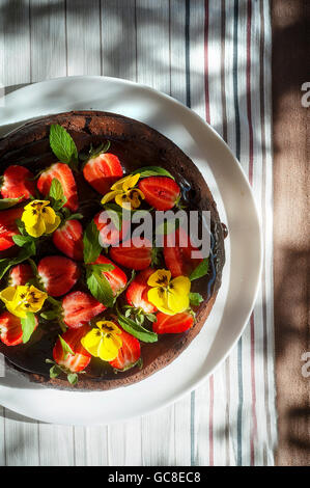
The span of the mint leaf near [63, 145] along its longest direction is 3.9 cm.
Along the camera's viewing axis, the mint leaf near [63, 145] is 58.7 cm out.
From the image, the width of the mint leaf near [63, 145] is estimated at 1.8 cm.
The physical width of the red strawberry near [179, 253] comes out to 2.7 cm.
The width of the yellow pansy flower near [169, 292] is 3.1 cm.
